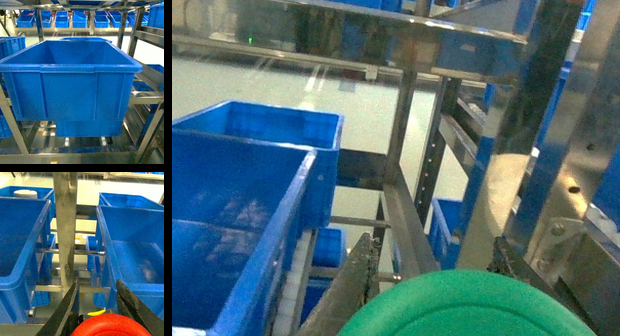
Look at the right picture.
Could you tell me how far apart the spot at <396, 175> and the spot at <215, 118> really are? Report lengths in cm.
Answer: 47.4 cm
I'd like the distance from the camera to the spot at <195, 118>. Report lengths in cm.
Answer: 86.4 cm
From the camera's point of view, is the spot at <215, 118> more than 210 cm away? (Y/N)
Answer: N
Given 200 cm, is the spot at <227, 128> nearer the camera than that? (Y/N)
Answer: Y
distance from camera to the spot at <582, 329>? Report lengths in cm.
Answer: 6.9 cm
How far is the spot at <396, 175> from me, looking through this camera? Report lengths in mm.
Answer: 1110 mm
